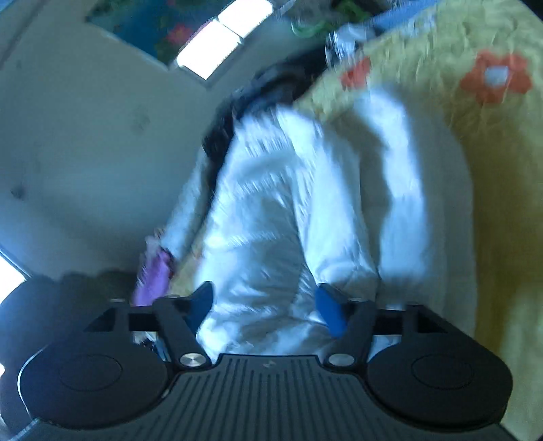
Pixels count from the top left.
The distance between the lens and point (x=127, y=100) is one hundred sixty-six centimetres.
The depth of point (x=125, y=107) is one hundred sixty-seven centimetres.
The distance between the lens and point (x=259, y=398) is five centimetres.
